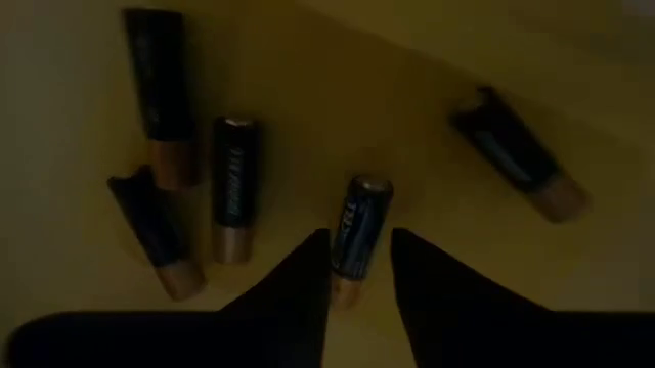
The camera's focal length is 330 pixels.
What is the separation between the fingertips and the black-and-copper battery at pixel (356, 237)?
roughly 4 mm
